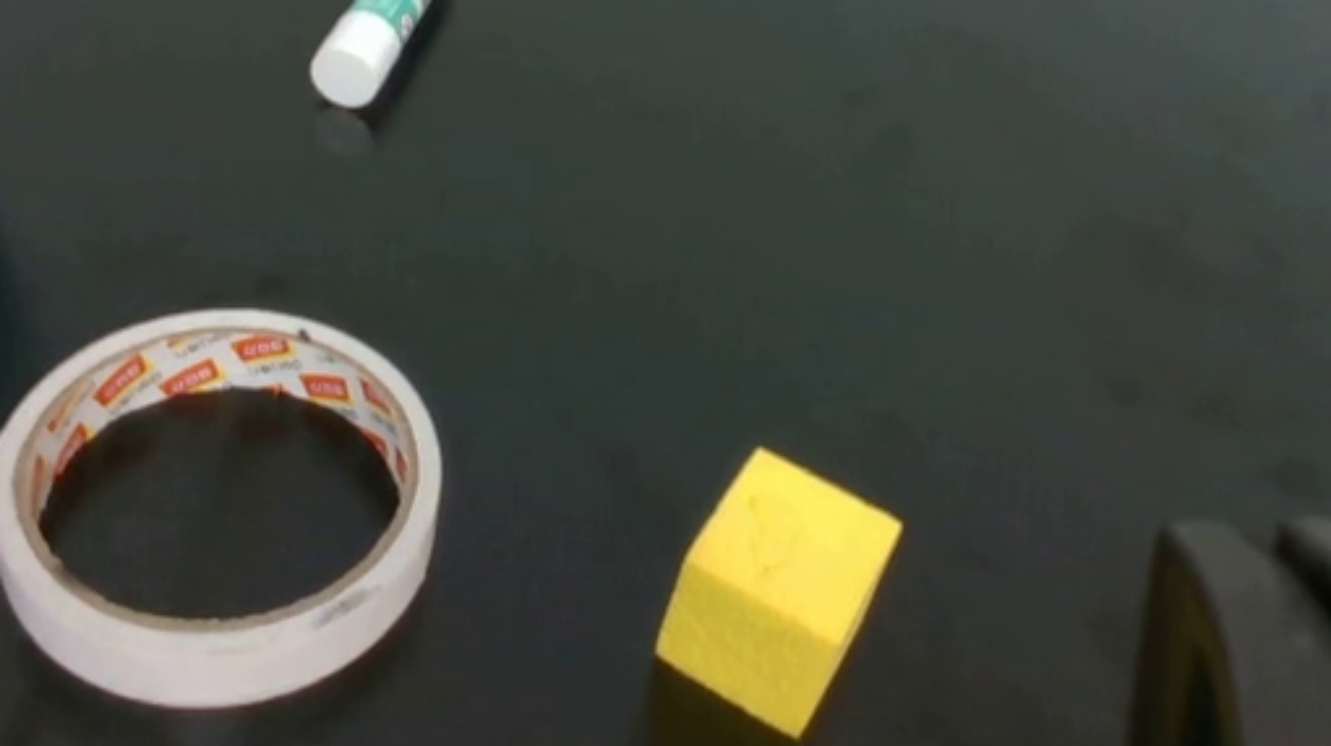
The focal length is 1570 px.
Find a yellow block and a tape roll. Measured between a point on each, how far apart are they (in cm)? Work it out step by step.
Yellow block: at (784, 564), depth: about 31.0 cm
Tape roll: at (157, 661), depth: about 29.7 cm
Offset in the image plane: about 12.0 cm
Depth offset = 31.0 - 29.7 = 1.3 cm
Straight-line distance = sqrt(offset in the image plane^2 + depth offset^2) = sqrt(12.0^2 + 1.3^2) = 12.1 cm
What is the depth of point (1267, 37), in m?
0.566
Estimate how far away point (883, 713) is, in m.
0.328
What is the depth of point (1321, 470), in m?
0.404
